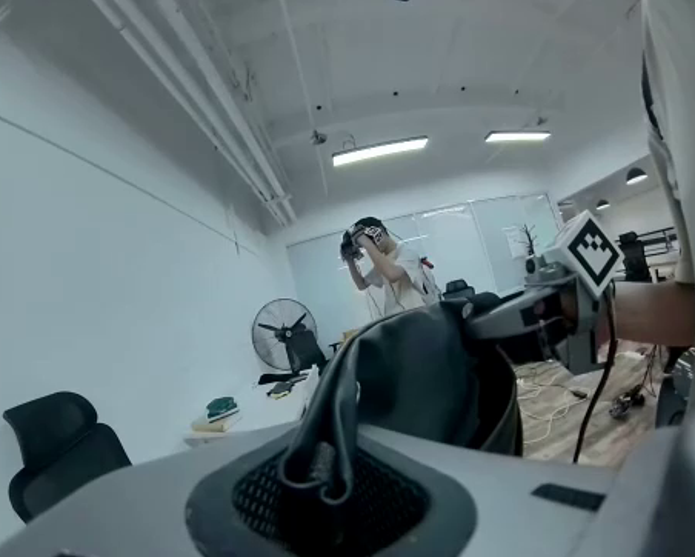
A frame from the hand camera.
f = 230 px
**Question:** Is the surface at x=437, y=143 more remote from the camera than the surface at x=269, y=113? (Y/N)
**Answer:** Y

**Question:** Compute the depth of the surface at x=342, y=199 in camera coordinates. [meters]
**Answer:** 3.95m

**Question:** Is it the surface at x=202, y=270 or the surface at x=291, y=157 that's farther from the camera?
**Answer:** the surface at x=291, y=157

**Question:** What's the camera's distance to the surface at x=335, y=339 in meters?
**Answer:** 3.70m

